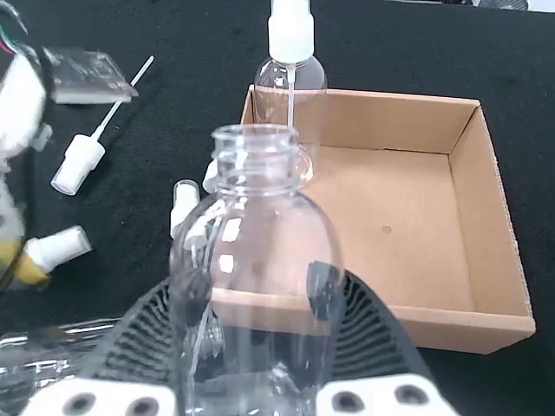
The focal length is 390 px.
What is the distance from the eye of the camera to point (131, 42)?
0.383 m

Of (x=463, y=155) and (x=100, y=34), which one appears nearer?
(x=463, y=155)

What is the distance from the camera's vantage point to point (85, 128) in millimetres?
328

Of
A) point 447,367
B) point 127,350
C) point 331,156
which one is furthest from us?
point 331,156

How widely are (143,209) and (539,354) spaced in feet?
0.876

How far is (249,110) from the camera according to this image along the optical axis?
0.946 ft

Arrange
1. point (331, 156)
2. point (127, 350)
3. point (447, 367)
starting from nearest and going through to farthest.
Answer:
point (127, 350) → point (447, 367) → point (331, 156)

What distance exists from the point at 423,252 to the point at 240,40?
10.07 inches

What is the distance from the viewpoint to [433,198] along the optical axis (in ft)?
0.928

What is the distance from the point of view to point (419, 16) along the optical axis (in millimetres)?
384

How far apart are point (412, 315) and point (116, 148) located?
0.816 ft

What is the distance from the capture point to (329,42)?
1.243ft

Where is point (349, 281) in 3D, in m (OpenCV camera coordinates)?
(0.022, 0.023, 0.114)

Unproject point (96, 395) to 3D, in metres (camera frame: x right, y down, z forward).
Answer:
(-0.034, 0.038, 0.077)

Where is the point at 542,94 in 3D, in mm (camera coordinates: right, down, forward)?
(222, -89, 323)

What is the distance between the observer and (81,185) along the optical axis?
0.986 ft

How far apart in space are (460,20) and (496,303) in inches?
11.07

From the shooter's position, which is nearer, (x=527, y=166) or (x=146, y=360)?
(x=146, y=360)

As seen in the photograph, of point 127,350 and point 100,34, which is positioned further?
point 100,34

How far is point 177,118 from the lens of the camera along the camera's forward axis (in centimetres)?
32.9

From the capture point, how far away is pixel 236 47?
1.220 feet

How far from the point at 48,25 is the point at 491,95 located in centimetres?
42.5

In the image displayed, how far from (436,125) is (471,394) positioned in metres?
0.176
